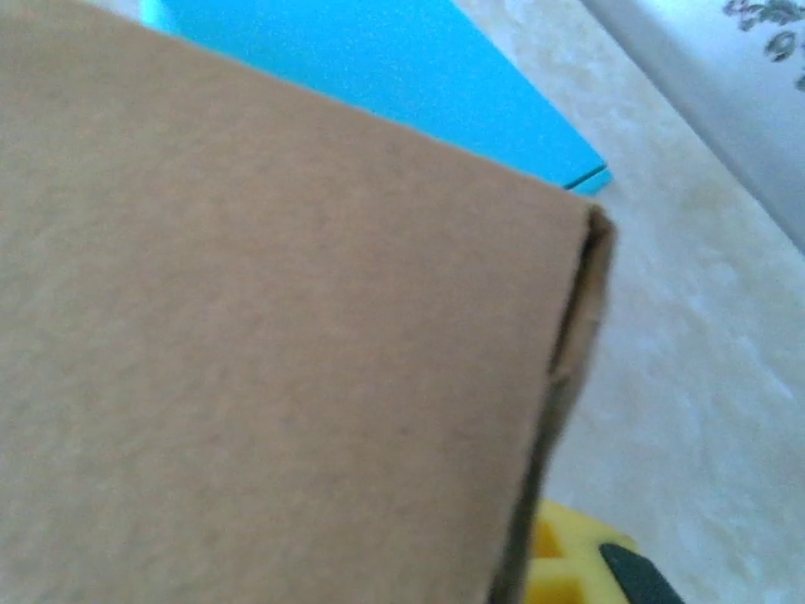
Operator: For the fingertips to meet the blue box at (409, 62), what sideways, vertical and forward/back shift is required?
Robot: right 0.3 centimeters, up 7.5 centimeters, forward 18.5 centimeters
